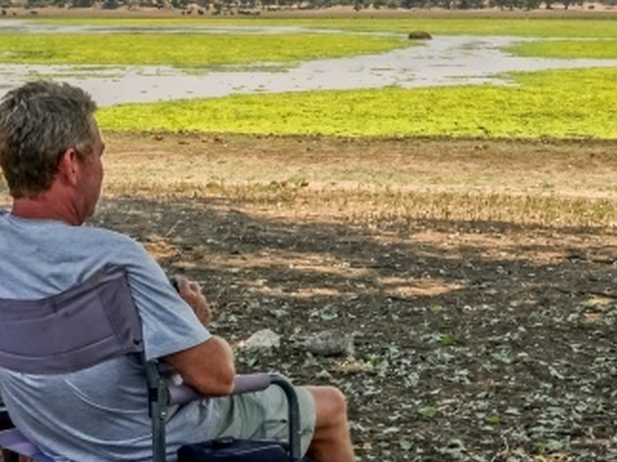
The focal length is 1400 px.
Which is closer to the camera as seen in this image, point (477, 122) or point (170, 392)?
point (170, 392)

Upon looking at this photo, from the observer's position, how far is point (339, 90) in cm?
4541

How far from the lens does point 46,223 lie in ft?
14.7

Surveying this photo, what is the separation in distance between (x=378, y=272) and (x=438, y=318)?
207cm

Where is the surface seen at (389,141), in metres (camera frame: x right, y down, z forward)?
(1.61, -1.78, 27.80)

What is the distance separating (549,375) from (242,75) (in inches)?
1881

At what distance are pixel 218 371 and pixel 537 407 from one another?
412 centimetres

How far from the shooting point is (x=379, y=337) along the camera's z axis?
32.8ft

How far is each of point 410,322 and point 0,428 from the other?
540 centimetres

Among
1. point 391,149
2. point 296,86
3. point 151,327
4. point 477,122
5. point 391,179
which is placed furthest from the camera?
point 296,86

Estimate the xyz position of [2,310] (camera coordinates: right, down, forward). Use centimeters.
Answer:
(-98, 26, 448)

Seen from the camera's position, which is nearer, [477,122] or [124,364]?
[124,364]

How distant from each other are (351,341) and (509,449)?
247 cm

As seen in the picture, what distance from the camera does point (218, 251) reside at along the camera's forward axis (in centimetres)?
1375

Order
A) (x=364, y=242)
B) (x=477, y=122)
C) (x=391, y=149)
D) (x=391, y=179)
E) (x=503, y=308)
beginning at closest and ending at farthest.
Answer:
(x=503, y=308)
(x=364, y=242)
(x=391, y=179)
(x=391, y=149)
(x=477, y=122)

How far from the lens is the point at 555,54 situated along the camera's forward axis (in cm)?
7901

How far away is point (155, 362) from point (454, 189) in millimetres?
16182

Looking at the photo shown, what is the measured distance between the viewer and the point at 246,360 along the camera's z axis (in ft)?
30.7

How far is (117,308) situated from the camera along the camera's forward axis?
4305 mm

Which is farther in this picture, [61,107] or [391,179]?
[391,179]

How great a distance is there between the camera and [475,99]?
41.1 m

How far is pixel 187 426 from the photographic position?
4572 millimetres

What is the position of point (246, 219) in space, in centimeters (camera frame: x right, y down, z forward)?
(-71, -13, 1607)
